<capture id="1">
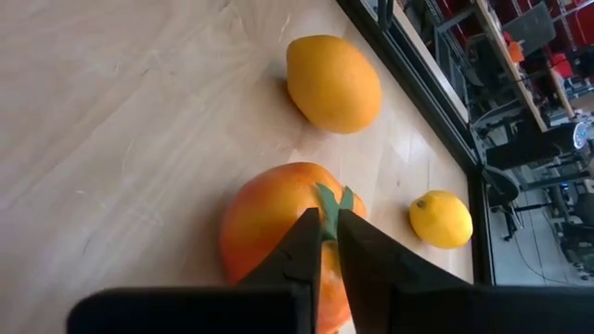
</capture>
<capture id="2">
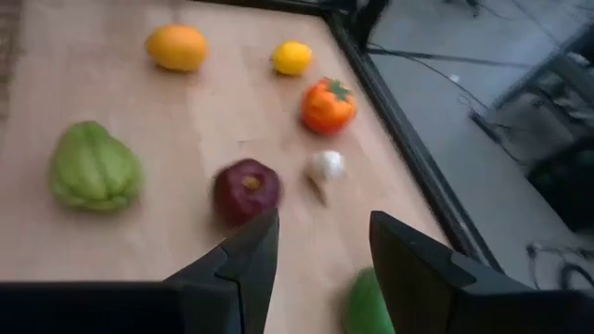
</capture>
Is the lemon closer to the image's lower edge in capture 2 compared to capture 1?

No

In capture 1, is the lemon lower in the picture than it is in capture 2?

Yes

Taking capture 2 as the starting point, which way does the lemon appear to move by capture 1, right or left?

Right

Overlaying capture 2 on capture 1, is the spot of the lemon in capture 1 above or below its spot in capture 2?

Below

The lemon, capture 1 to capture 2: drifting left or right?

Left

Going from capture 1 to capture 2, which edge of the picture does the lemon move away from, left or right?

Right

